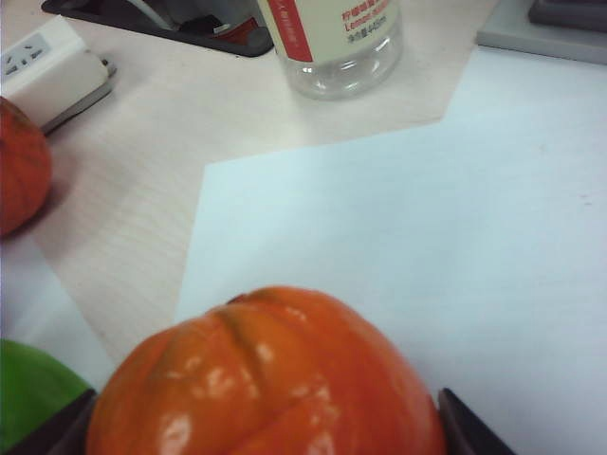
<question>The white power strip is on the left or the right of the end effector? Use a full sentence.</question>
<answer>With the gripper as reference, the white power strip sits to the left.</answer>
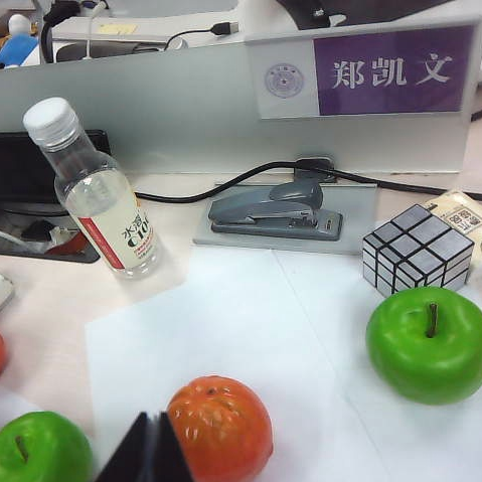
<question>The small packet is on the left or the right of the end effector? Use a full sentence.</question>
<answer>With the gripper as reference, the small packet sits to the right.</answer>
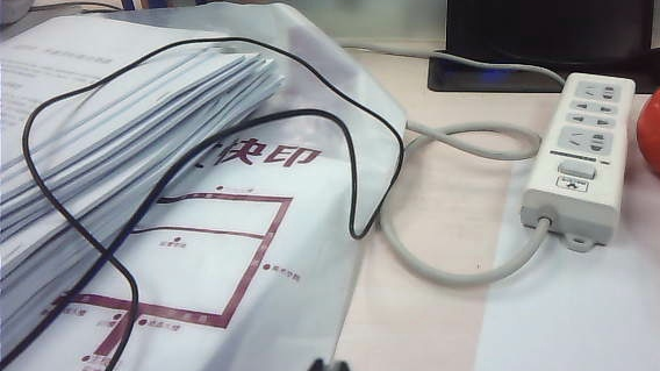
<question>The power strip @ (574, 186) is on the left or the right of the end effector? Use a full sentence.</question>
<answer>With the gripper as reference, the power strip @ (574, 186) sits to the right.</answer>
